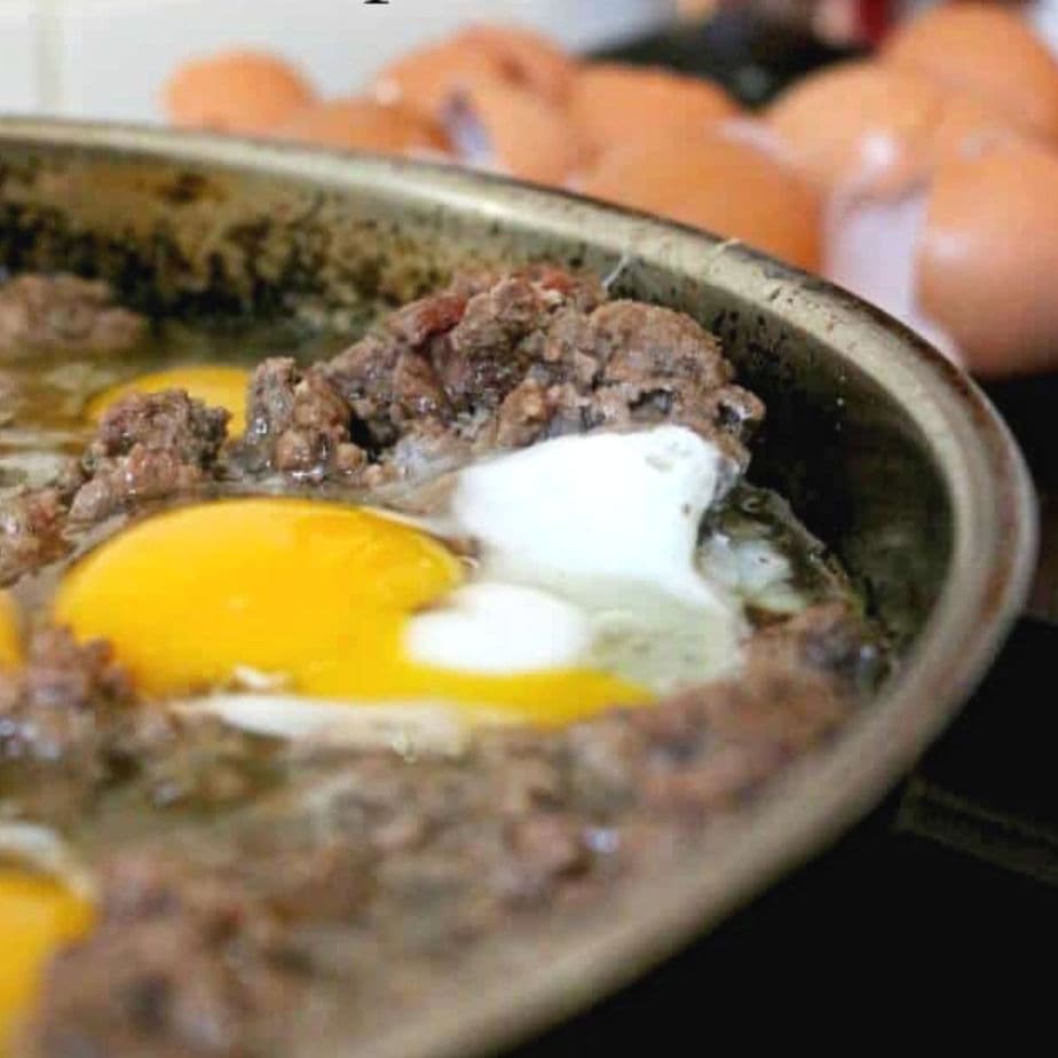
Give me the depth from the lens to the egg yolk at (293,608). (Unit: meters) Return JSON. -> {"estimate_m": 0.308}
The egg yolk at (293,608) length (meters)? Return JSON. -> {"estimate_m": 0.067}
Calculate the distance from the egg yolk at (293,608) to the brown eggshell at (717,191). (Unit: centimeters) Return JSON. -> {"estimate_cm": 18.8}
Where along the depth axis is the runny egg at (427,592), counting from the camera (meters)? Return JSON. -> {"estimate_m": 0.312}
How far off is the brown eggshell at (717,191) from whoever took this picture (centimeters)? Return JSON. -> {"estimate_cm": 47.2}
